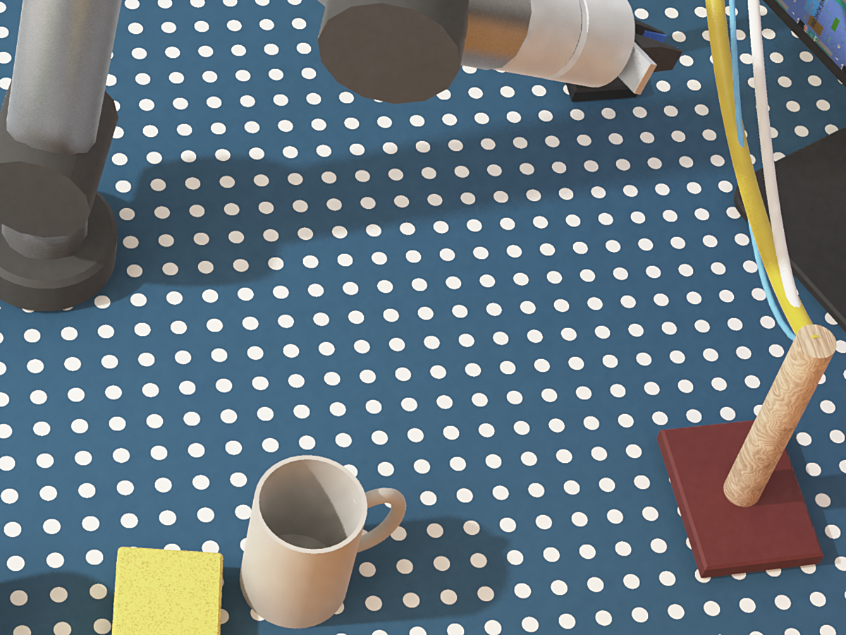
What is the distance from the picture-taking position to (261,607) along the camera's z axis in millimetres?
1561

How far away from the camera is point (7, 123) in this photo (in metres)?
1.58

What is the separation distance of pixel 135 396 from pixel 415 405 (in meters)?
0.20

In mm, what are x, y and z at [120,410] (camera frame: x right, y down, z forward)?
(-209, 64, 1646)

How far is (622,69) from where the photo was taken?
55.05 inches

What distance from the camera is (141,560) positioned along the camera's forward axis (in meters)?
1.55

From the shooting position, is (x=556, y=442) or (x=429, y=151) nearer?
(x=556, y=442)

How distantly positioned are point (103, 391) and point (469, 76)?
1.362 ft

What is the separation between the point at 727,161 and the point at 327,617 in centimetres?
52.5

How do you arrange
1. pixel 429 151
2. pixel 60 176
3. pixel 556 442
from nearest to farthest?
pixel 60 176 → pixel 556 442 → pixel 429 151

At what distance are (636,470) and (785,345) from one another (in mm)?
170

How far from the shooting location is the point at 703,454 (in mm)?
1681

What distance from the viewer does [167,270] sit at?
5.645 ft

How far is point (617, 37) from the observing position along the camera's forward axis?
1384 mm

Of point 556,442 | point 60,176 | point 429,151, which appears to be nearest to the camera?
point 60,176

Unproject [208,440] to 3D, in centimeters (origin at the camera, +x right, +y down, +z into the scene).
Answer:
(-14.8, 8.5, 164.3)

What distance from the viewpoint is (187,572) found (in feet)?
5.08

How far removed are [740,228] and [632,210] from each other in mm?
84

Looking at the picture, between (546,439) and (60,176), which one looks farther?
(546,439)

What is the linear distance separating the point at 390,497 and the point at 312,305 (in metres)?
0.23

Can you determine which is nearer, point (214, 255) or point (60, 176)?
point (60, 176)

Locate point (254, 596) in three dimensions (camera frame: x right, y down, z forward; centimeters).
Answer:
(-11.0, 18.2, 155.8)

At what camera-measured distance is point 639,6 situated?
1.95m
